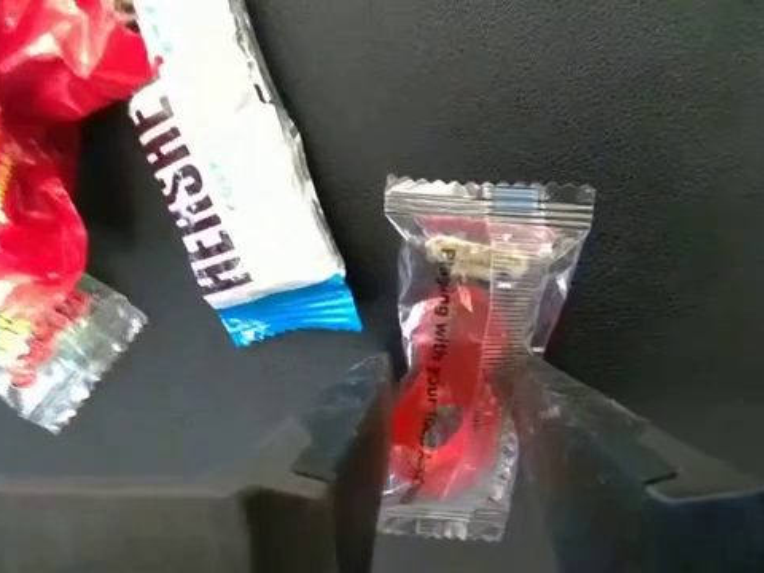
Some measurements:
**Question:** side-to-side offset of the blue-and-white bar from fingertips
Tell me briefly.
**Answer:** Roughly 1.6 inches left for the blue-and-white bar.

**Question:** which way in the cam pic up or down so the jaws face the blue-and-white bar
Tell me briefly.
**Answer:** Needs to go up.

